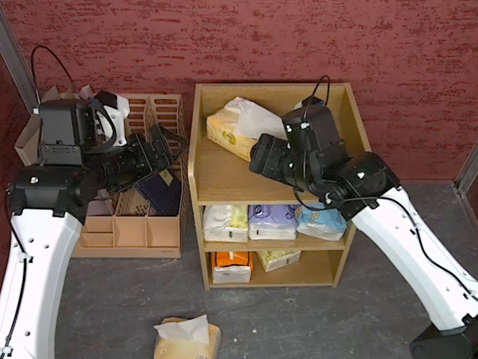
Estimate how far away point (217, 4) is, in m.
0.87
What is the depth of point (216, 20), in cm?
89.5
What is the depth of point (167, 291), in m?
1.00
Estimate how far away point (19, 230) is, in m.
0.46
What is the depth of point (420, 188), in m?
1.23
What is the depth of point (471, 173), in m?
1.23
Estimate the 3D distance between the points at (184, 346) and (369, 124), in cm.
75.3
